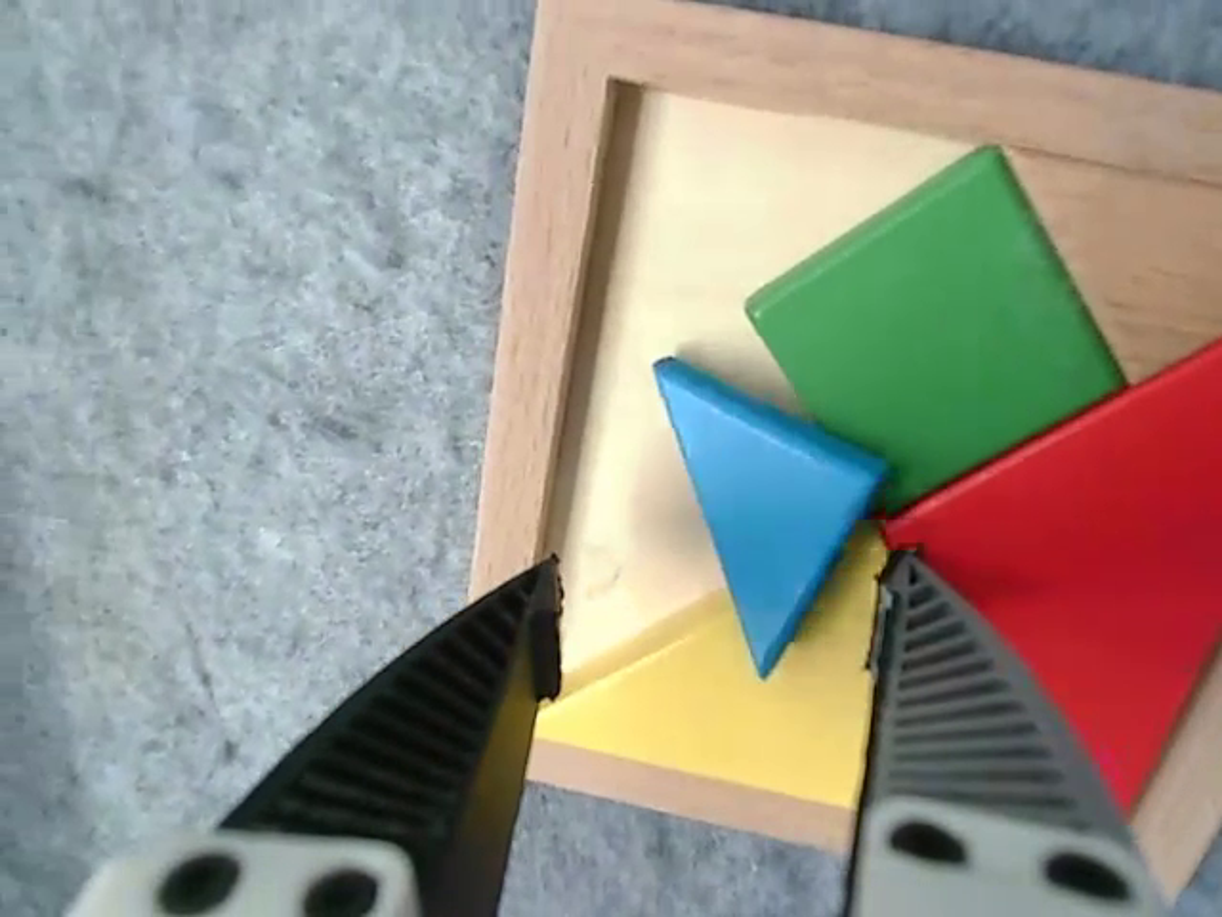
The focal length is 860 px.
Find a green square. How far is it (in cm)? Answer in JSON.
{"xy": [936, 323], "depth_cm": 11.1}
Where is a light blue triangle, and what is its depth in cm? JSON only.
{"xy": [776, 505], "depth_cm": 11.6}
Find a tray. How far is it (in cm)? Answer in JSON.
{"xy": [556, 289], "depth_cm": 11.7}
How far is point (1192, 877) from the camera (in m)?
0.145
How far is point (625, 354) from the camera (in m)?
0.126
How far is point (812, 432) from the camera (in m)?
0.116
